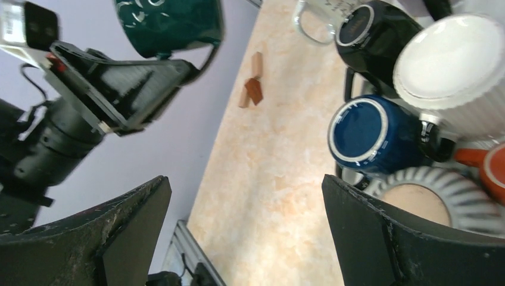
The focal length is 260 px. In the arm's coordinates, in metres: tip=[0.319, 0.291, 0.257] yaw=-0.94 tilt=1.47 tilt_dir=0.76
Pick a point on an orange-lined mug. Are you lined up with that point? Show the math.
Orange-lined mug: pixel (485, 159)
Where the gripper would land if it went straight down: (422, 234)
Gap right in the image ~ 0.086 m
Gap up in the image ~ 0.036 m
Image right, in the arm's axes = (cos(yaw), sin(yaw)) = (cos(-0.94), sin(-0.94)) = (0.590, -0.808)
Image up, in the arm's axes = (-sin(yaw), cos(yaw)) = (0.808, 0.590)
Move = gap right * image right + gap up * image up = 0.086 * (0.590, -0.808) + 0.036 * (0.808, 0.590) = (0.080, -0.048) m
Goal = tip + move = (0.319, 0.291) + (0.080, -0.048) = (0.399, 0.243) m
Distance to move = sqrt(0.080**2 + (-0.048)**2) = 0.093 m
Lined up (within 0.02 m)? 0.093 >= 0.02, so no
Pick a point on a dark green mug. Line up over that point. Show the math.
Dark green mug: pixel (169, 26)
Where the gripper would land if it went straight down: (422, 234)
Gap right in the image ~ -0.040 m
Gap up in the image ~ 0.140 m
Image right, in the arm's axes = (cos(yaw), sin(yaw)) = (cos(-0.94), sin(-0.94)) = (0.590, -0.808)
Image up, in the arm's axes = (-sin(yaw), cos(yaw)) = (0.808, 0.590)
Move = gap right * image right + gap up * image up = -0.040 * (0.590, -0.808) + 0.140 * (0.808, 0.590) = (0.090, 0.115) m
Goal = tip + move = (0.319, 0.291) + (0.090, 0.115) = (0.409, 0.406) m
Distance to move = sqrt(0.090**2 + 0.115**2) = 0.146 m
Already lined up (within 0.02 m)? 0.146 >= 0.02, so no
